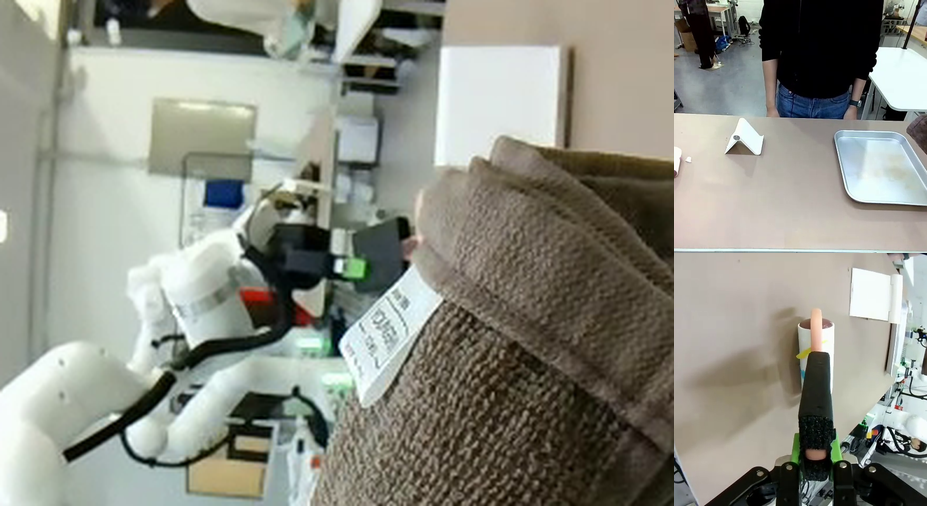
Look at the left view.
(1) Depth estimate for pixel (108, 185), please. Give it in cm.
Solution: 557.7
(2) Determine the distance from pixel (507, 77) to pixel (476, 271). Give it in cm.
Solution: 65.5
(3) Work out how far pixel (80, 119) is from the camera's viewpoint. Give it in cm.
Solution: 556.2
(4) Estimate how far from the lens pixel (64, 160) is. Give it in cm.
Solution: 555.3
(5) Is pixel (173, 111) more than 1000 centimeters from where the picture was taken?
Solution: no
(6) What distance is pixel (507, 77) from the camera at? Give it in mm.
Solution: 739
